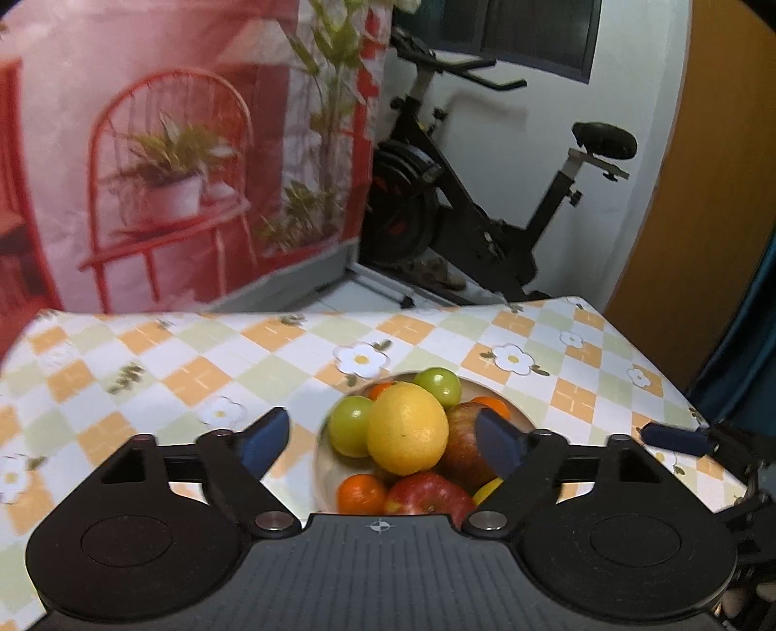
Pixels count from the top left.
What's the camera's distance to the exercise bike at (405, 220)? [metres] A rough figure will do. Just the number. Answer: 1.29
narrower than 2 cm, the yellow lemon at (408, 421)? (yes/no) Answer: No.
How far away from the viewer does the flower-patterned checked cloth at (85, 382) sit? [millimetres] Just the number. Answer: 288
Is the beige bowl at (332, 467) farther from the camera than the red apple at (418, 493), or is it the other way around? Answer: beige bowl
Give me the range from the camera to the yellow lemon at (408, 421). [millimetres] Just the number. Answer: 223
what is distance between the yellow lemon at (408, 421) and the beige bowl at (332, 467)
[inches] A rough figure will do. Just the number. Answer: 3
